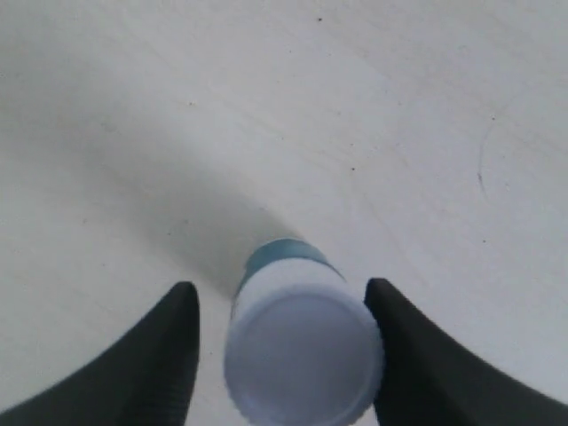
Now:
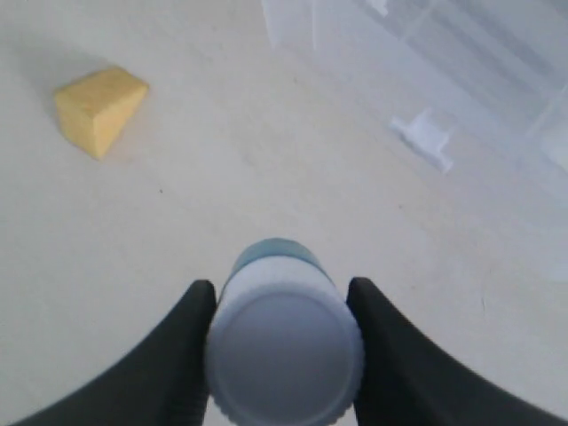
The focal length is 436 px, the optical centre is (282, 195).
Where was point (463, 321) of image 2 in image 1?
[448, 213]
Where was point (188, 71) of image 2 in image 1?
out of view
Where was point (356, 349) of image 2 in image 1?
on the gripper
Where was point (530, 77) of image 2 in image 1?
out of view
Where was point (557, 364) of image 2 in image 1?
out of view
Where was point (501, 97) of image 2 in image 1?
out of view
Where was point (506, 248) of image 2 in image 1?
[525, 64]
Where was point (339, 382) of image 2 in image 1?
on the gripper
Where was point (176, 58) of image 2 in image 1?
out of view
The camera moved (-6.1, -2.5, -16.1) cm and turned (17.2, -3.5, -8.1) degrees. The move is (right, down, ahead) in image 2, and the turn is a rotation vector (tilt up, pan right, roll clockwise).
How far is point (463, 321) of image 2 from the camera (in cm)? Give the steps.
Match in image 1: (448, 213)
Lens distortion: small
Corrected for the turn = (448, 213) rotated by (-17.2, 3.5, 8.1) degrees = (478, 380)
Parallax in y = 380 - 321 = 59 px
Pixels from centre = 380 - 195 = 185 px
Depth = (focal length * move down - pixels from centre * move ahead) / parallax = (436 * (-2.5) - 185 * (-16.1)) / 59 = (-1090 - (-2978.5)) / 59 = 1888.5 / 59 = 32.0 cm
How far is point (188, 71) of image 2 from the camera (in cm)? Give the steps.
Match in image 1: out of view, so can't triangulate
Depth by eye: about 36.8 cm
